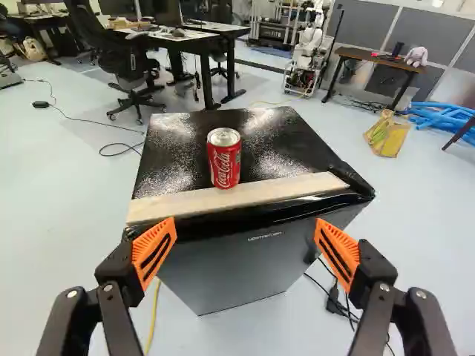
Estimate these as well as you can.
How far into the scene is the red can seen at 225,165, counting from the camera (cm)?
30.2 cm.

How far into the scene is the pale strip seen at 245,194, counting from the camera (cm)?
34.3 cm.

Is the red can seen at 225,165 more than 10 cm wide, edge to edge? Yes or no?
No.

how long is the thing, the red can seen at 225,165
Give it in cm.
11.2 cm.

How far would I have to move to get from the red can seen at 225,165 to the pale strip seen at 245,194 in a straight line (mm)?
75 mm.

